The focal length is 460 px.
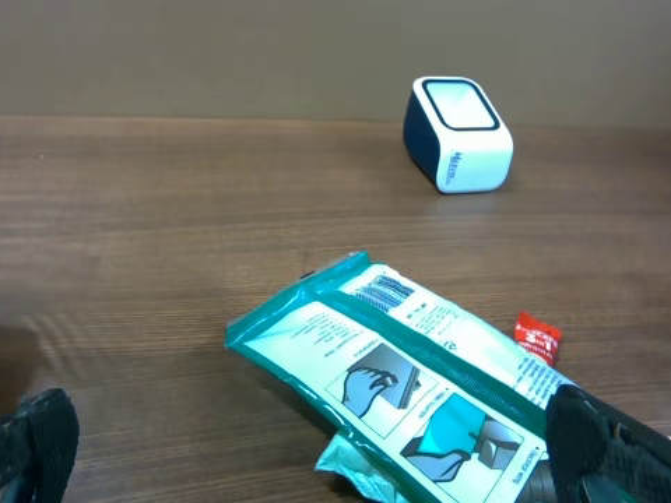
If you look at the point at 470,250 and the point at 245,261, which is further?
the point at 470,250

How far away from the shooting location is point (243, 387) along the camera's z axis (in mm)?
275

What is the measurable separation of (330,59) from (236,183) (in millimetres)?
225

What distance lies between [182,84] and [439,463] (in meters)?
0.517

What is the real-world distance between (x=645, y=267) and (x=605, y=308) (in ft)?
0.306

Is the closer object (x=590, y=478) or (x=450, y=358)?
(x=590, y=478)

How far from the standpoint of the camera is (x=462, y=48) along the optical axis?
598mm

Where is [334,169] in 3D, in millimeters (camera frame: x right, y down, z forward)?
(-2, -92, 511)

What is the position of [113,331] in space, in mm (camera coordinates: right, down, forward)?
(-149, 54, 296)

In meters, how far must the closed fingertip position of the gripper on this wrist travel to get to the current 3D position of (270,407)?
0.184

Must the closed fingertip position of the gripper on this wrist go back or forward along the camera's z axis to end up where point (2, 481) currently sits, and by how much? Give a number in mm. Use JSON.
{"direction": "back", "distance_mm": 26}

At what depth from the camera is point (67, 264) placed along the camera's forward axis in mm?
340

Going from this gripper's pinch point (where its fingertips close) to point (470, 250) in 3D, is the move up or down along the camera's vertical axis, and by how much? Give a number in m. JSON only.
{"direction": "up", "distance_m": 0.035}

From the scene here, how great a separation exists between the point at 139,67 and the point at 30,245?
27.8cm

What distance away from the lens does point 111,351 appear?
0.929 feet

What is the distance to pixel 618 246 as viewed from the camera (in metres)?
0.456

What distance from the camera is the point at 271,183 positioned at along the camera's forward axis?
1.544 feet

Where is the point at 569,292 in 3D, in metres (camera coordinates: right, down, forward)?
(0.196, 0.035, 0.388)

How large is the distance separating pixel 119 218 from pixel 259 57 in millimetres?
280

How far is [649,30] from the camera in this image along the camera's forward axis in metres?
0.637

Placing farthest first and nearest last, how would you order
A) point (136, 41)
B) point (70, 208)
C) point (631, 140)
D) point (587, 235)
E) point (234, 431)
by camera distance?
point (631, 140) → point (136, 41) → point (587, 235) → point (70, 208) → point (234, 431)

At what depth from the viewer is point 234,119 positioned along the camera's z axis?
1.920 feet

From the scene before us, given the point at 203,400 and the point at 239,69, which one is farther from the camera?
the point at 239,69

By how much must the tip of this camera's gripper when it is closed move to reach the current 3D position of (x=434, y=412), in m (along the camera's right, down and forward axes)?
(0.054, 0.046, 0.131)

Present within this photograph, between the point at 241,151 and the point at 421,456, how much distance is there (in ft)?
1.321

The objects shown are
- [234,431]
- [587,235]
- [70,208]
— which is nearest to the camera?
[234,431]

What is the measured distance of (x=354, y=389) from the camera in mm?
233
